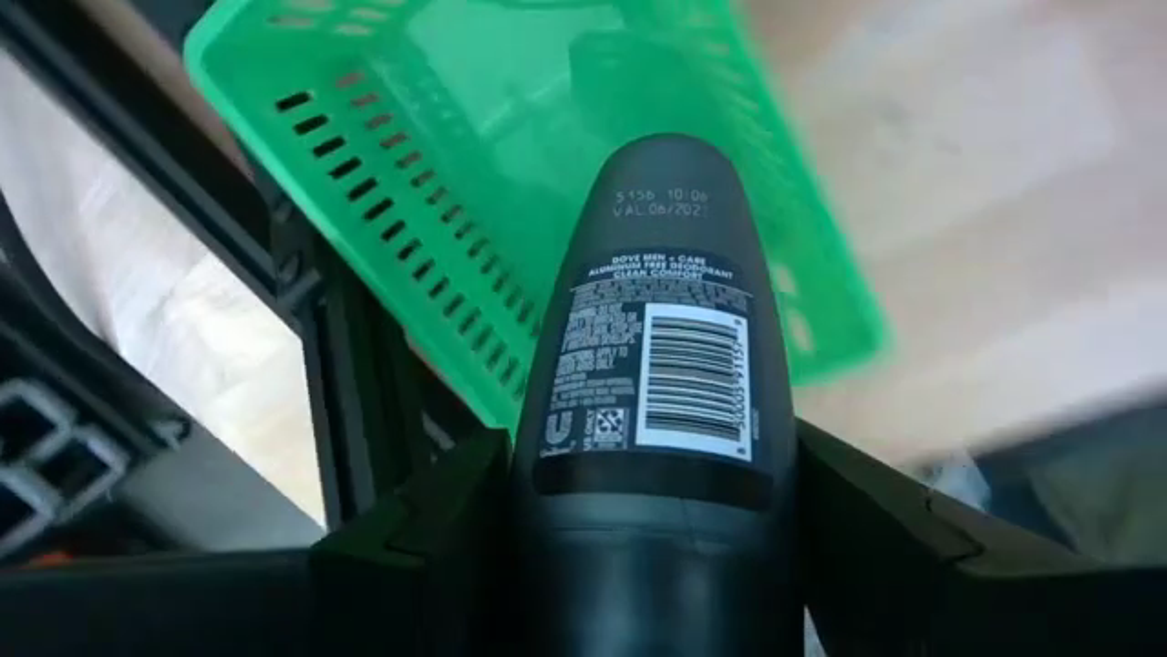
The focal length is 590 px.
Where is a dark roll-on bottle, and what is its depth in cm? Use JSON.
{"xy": [653, 471], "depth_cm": 7.2}
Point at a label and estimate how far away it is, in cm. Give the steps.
Position in the image: (650, 393)
Endpoints: (560, 351), (750, 359)
Span in pixels = √((750 − 560)² + (359 − 351)²) = 190 px
Physical span ≈ 2.7 cm
Distance from the camera = focal length × physical span / span in pixels = 590 × 2.7 / 190 = 8.4 cm
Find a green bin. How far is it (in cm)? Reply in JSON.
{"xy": [476, 119], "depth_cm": 18.7}
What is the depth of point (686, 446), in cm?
7.3
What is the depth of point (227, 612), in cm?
3.6
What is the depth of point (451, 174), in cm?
19.8
